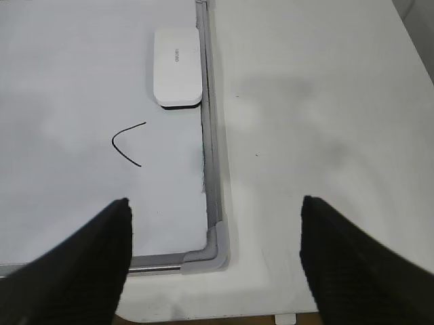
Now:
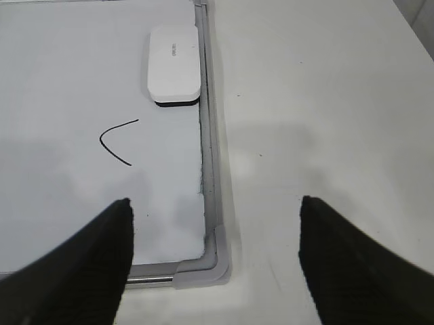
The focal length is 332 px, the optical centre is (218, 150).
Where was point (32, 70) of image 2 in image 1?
[45, 73]
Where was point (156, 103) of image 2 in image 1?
[161, 107]
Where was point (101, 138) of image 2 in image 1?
[113, 140]
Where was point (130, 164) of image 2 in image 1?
[140, 165]
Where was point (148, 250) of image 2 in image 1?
[157, 243]
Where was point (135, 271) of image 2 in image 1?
[147, 261]
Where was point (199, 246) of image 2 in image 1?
[202, 239]
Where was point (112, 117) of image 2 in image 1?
[122, 120]
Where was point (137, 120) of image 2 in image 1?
[144, 122]
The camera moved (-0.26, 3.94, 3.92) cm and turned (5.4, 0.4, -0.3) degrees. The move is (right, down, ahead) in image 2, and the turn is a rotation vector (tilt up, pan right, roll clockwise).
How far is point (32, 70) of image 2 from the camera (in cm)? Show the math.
Match in image 1: (45, 73)
Lens distortion: small
With the camera's turn undone = (45, 73) rotated by (-5.4, -0.4, 0.3) degrees = (45, 104)
Parallax in y = 104 − 70 = 34 px
Pixels from centre = 104 − 150 = -46 px
Depth = (focal length × move down − pixels from centre × move ahead) ÷ parallax = (332 × 3.94 − (-46) × 3.92) ÷ 34 = (1308.08 − (-180.32)) ÷ 34 = 1488.4 ÷ 34 = 43.8 cm
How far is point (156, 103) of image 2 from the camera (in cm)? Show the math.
Match in image 1: (161, 107)
Lens distortion: small
With the camera's turn undone = (161, 107) rotated by (-5.4, -0.4, 0.3) degrees = (159, 138)
Parallax in y = 138 − 103 = 35 px
Pixels from centre = 138 − 150 = -12 px
Depth = (focal length × move down − pixels from centre × move ahead) ÷ parallax = (332 × 3.94 − (-12) × 3.92) ÷ 35 = (1308.08 − (-47.04)) ÷ 35 = 1355.12 ÷ 35 = 38.7 cm
